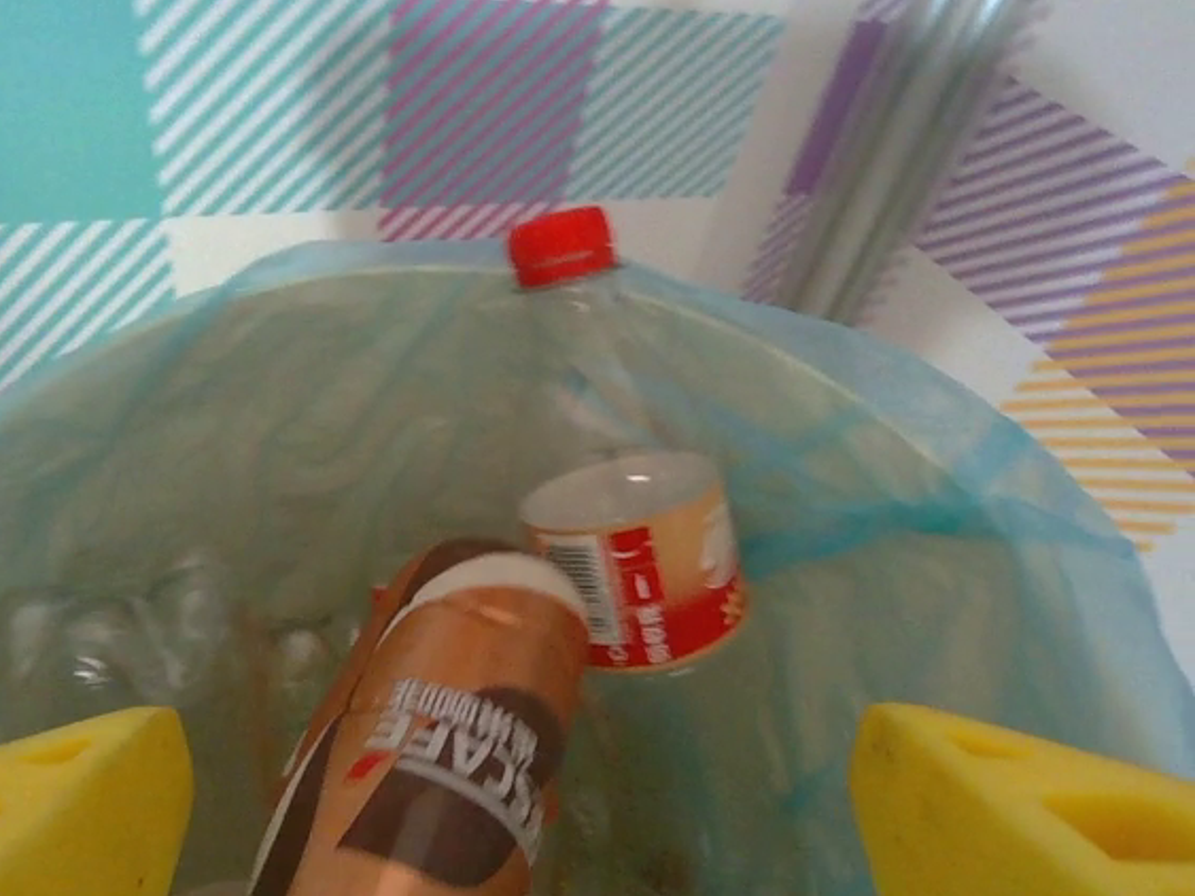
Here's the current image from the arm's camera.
> With a dark bar growing down from the image's top, would the red cap at (561, 247) stay uncovered longer than the teal liner?
no
> Which way should I push the brown coffee-labelled plastic bottle at (442, 773) to get it closer to the teal liner: right or left, from the camera's view?
left
> If the teal liner were spun around to face directly toward the red cap at (561, 247), which side of the picture would it be facing, right or left?
right
> To set a cup at the far left of the pair in the image, next to which object should it go, the brown coffee-labelled plastic bottle at (442, 773) or the red-labelled bottle at (639, 561)?
the brown coffee-labelled plastic bottle
